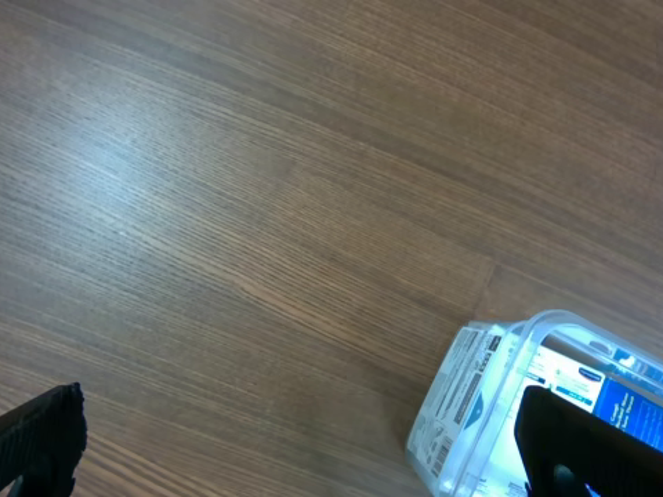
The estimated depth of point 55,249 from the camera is 11.1 inches.
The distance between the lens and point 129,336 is 11.3 inches.
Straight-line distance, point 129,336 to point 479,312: 9.6 inches.
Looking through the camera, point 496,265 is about 13.1 inches away.
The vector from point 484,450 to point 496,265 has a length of 5.8 inches.
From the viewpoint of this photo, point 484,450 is 8.7 inches away.
